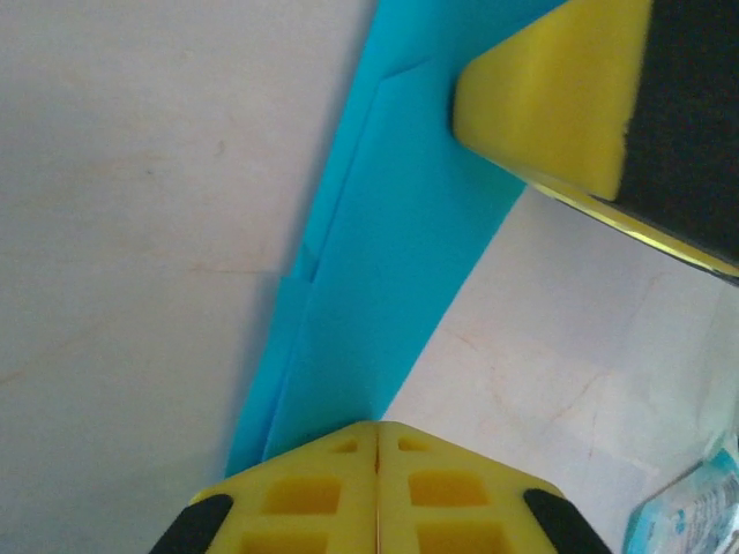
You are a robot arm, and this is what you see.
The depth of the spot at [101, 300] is 2.5 inches.
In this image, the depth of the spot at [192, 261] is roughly 2.8 inches.
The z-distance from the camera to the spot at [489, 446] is 5.3 inches.
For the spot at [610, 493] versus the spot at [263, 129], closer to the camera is the spot at [263, 129].
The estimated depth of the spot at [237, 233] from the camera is 2.9 inches.
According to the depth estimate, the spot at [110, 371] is 2.6 inches from the camera.
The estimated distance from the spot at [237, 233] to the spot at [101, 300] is 0.9 inches.
